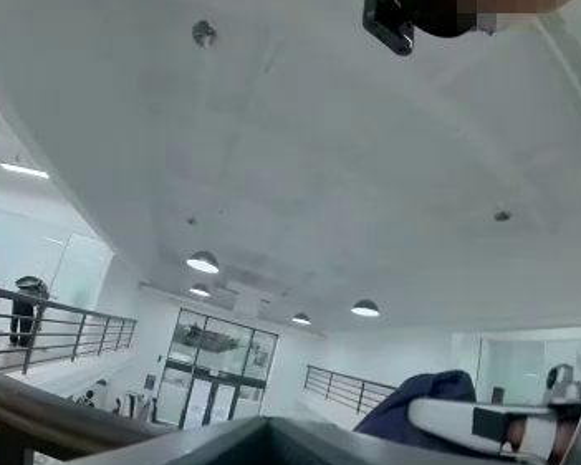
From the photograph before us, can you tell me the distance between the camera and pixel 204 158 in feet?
10.645

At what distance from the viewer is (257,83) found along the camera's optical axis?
2.261m

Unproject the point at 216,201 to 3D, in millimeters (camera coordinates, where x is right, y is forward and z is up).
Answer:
(-1182, 4028, 533)

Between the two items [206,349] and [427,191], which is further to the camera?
[206,349]

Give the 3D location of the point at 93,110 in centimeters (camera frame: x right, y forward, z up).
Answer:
(-162.7, 181.0, 116.1)

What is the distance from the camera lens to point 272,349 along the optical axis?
7089 millimetres

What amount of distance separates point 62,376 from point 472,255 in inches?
229.02

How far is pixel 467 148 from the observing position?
2246 mm

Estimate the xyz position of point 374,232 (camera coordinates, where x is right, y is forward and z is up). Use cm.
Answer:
(130.5, 390.0, 2.9)

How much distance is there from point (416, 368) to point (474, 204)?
3.170 metres

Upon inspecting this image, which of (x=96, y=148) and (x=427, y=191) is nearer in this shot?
(x=96, y=148)

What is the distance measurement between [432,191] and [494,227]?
3.672ft

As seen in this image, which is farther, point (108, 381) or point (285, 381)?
point (285, 381)

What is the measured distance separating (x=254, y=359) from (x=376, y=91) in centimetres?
703.5

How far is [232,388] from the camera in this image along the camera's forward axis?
614.6cm

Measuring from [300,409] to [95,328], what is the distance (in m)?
6.304

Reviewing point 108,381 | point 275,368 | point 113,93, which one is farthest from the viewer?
point 275,368

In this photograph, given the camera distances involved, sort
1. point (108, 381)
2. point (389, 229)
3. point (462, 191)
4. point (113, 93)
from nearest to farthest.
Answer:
point (113, 93) → point (462, 191) → point (389, 229) → point (108, 381)

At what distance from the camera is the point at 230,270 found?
6.341m

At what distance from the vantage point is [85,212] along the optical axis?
7.456ft

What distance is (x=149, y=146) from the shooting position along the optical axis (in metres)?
3.132

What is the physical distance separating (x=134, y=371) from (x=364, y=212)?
255.24 inches

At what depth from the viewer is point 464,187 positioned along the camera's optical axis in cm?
267.3
